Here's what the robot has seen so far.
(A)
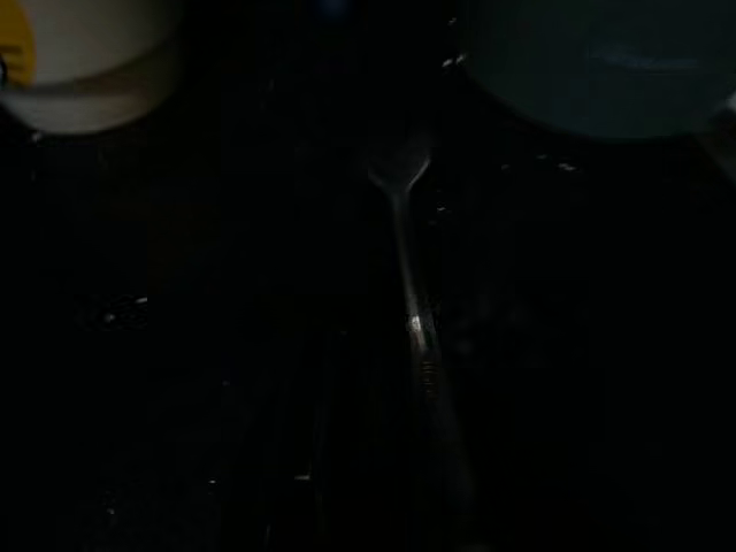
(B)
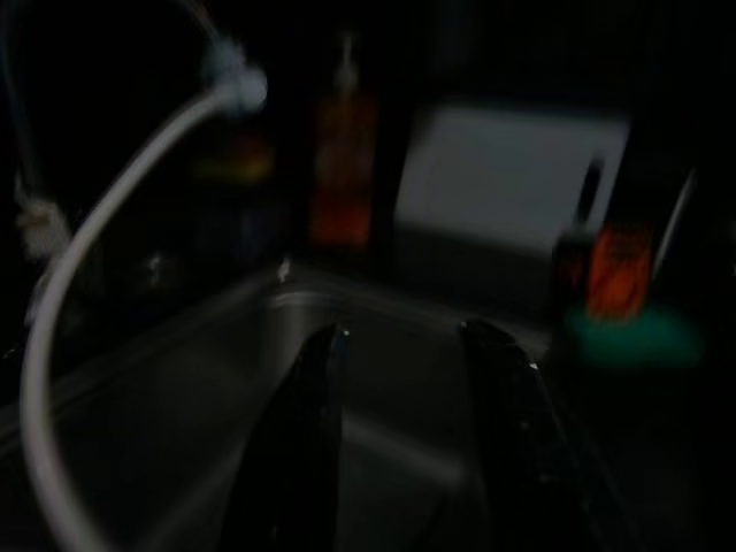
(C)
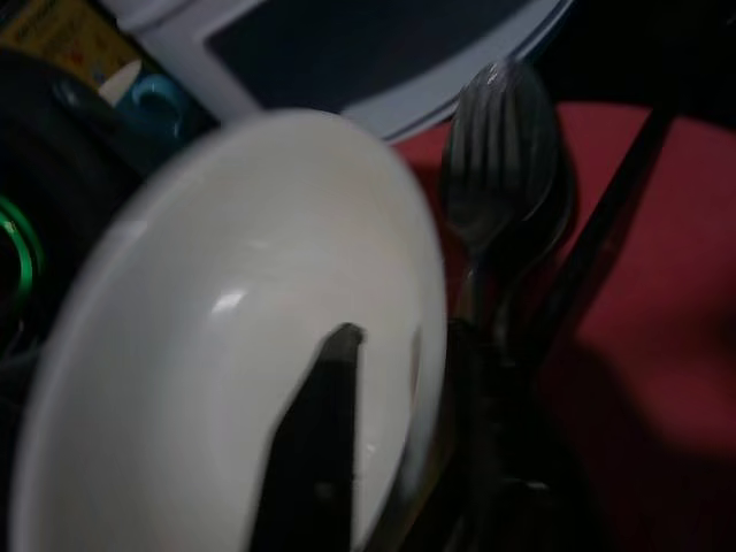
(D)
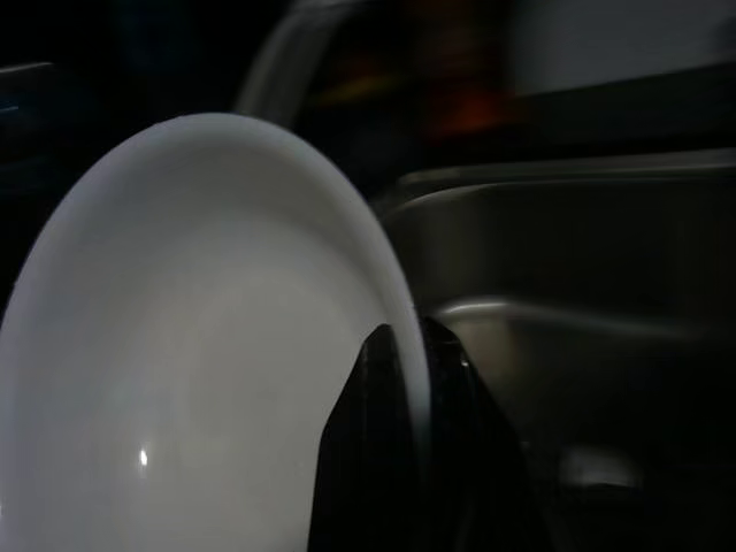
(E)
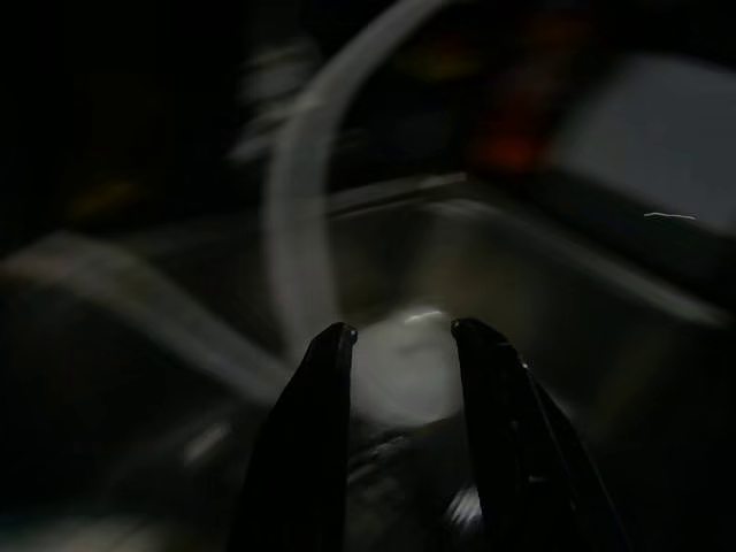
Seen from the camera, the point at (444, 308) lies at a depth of 50.1 centimeters.
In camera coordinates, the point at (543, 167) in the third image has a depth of 13.1 centimeters.
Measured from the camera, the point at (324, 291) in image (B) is 52.2 centimeters away.
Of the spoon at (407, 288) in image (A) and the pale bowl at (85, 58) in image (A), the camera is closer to the spoon.
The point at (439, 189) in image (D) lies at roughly 52.3 centimeters from the camera.
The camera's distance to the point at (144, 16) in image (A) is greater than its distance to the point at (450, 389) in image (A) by 5.9 centimeters.
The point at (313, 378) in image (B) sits 8.1 centimeters from the camera.
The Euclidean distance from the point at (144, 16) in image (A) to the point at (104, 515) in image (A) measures 16.2 centimeters.
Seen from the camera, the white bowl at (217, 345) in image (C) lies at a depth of 16.7 centimeters.
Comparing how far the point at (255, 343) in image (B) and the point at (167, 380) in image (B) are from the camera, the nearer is the point at (167, 380) in image (B).
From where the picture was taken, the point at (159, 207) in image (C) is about 16.2 centimeters away.
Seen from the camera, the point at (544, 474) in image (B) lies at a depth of 6.1 centimeters.
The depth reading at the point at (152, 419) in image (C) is 15.6 centimeters.
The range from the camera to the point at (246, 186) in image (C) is 15.6 centimeters.
